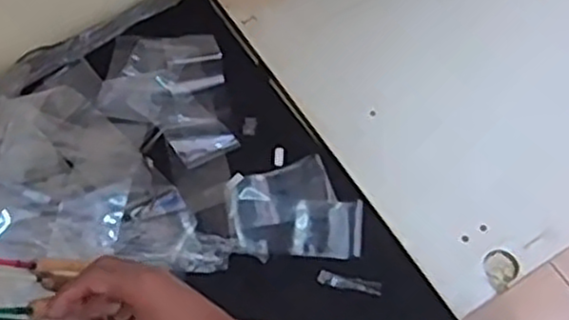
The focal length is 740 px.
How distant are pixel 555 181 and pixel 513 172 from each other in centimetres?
5.5

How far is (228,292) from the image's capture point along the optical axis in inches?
29.00

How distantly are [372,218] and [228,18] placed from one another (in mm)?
296

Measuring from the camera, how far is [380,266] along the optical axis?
734mm

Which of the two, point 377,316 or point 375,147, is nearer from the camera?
point 377,316

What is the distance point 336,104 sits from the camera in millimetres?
1073

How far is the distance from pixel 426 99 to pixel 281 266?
1.366 ft

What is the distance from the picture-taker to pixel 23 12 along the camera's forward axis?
793 millimetres

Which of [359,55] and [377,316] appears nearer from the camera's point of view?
[377,316]

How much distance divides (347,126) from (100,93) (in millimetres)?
411

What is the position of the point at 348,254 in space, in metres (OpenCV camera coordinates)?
(0.064, 0.094, 0.734)

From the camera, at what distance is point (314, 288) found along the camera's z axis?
2.382 feet

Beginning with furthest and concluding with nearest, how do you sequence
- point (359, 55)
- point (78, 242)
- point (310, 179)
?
point (359, 55)
point (310, 179)
point (78, 242)

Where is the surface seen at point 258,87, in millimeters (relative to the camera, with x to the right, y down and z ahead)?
(-29, -81, 821)

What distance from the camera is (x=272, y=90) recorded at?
82.1cm

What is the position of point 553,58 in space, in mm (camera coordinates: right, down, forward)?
(340, -128, 954)

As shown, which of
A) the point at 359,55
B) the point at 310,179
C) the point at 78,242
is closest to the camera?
the point at 78,242

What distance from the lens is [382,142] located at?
42.49 inches

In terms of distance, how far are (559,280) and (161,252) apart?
3.185 feet

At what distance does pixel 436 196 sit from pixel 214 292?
460mm

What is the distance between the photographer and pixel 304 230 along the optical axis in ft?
2.423

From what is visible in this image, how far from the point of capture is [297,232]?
2.419ft

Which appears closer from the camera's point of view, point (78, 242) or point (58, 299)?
point (58, 299)
